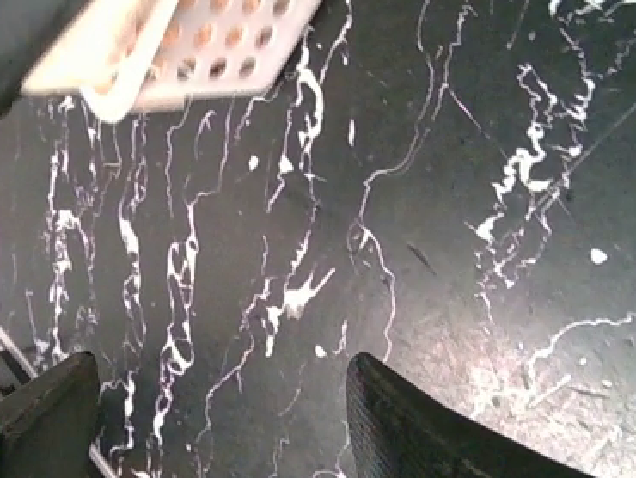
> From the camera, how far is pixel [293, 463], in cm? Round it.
32 cm
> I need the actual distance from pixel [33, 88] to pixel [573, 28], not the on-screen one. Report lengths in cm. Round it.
16 cm
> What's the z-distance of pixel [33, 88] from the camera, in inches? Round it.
8 in
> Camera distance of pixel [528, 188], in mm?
225 mm
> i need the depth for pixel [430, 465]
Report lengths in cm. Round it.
9 cm
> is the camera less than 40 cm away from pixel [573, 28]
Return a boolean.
true
